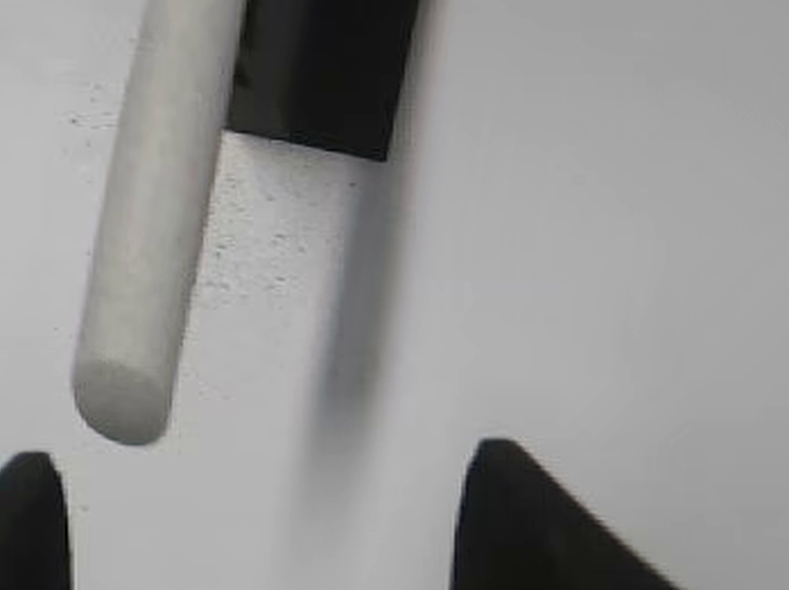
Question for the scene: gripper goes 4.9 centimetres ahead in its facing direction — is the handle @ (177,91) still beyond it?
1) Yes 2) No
1
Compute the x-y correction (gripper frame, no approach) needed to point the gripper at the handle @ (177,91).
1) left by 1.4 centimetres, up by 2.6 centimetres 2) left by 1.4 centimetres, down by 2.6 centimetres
1
